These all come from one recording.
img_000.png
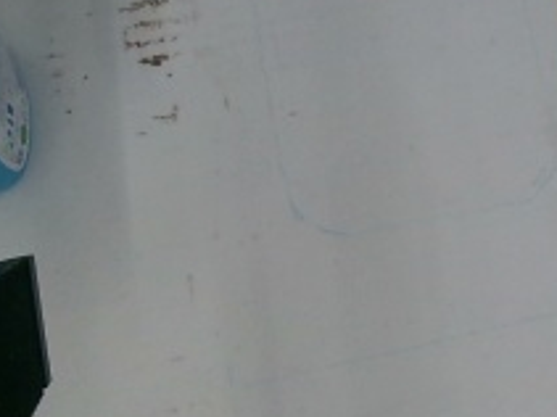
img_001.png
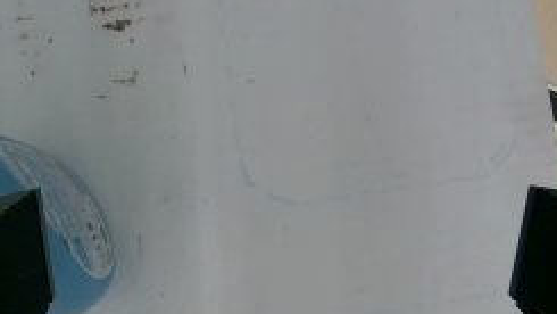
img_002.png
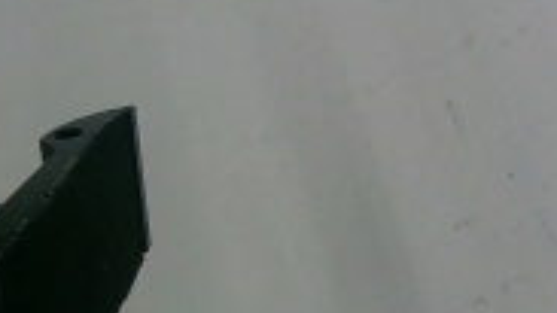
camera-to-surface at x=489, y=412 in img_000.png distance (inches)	13.5
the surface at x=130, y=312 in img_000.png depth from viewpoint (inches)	12.1
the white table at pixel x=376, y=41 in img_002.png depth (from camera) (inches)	10.2
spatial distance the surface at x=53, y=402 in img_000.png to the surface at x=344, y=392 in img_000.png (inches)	6.3
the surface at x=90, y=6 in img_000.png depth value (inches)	12.9
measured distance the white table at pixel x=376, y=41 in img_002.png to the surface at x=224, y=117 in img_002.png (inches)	2.6
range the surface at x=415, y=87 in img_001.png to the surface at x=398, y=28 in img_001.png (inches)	1.5
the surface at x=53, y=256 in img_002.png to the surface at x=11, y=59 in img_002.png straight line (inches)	8.4
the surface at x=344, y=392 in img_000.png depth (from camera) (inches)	12.8
